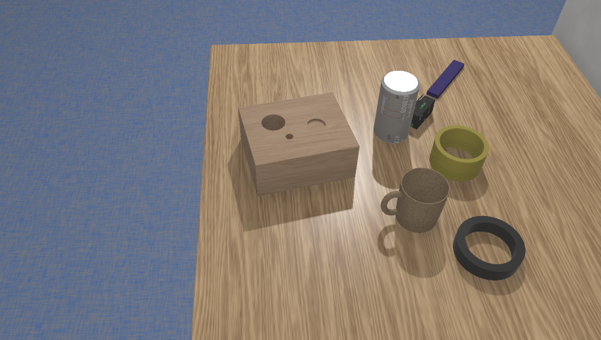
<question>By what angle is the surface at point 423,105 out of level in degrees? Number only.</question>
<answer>1</answer>
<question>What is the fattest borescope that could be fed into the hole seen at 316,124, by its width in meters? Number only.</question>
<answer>0.03</answer>
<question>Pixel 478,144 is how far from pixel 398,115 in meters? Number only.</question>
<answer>0.15</answer>
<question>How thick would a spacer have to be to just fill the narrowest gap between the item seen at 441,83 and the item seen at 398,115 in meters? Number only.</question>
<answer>0.11</answer>
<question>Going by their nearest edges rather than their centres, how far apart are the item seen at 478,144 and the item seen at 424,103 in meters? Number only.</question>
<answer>0.06</answer>
